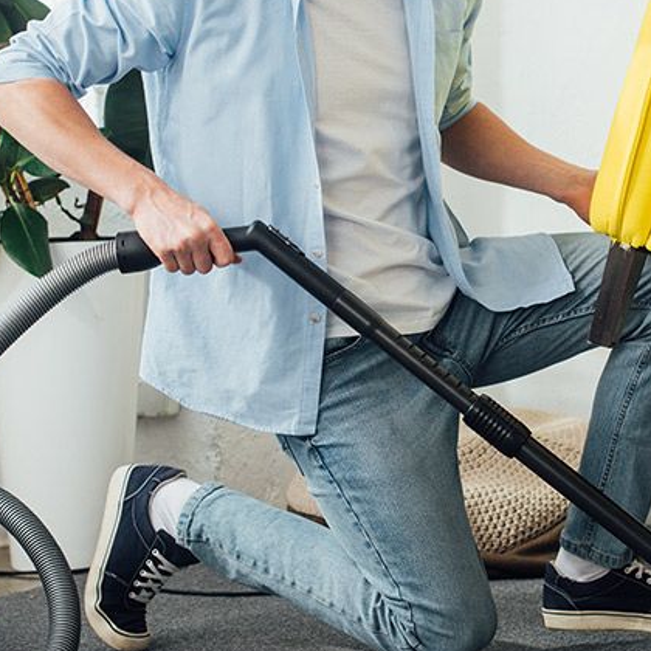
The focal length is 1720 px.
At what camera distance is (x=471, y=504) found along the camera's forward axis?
2.55 m

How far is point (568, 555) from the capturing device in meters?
2.10

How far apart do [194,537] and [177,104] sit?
0.50 metres

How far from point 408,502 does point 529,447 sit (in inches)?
8.4

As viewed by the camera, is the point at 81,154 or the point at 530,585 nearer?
the point at 81,154

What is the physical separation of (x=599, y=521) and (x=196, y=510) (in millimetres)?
497

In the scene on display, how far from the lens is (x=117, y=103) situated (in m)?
2.41

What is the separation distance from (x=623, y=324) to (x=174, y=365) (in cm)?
51

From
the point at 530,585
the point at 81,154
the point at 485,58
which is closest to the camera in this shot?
the point at 81,154

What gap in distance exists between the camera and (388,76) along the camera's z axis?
1945 mm

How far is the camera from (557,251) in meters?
2.06

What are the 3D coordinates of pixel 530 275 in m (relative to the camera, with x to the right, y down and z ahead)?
(0.24, -0.06, 2.04)

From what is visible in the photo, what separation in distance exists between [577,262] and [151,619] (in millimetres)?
713

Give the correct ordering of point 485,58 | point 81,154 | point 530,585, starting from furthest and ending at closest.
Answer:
1. point 485,58
2. point 530,585
3. point 81,154

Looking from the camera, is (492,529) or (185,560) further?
(492,529)

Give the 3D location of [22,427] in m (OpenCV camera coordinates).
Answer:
(-0.44, 0.15, 2.51)

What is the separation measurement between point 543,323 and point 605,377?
96mm

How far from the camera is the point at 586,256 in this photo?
2.04 meters

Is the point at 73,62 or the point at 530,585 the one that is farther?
the point at 530,585

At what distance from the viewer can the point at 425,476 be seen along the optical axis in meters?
1.91

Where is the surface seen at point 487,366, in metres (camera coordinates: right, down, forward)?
(0.19, 0.05, 2.04)

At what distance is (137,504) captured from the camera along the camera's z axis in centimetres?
204

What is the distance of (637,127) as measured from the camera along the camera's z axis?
187 cm
